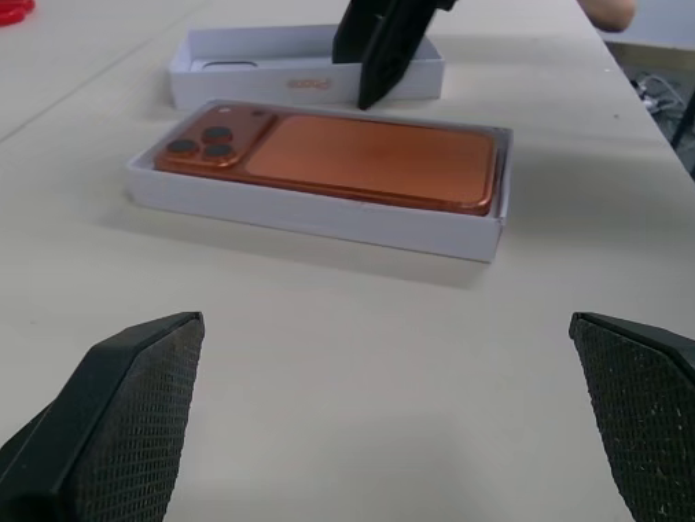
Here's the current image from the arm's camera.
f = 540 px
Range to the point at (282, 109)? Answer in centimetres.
29.9
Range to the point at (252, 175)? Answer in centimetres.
24.3
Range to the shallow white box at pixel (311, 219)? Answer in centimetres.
23.6
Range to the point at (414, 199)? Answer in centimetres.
22.8
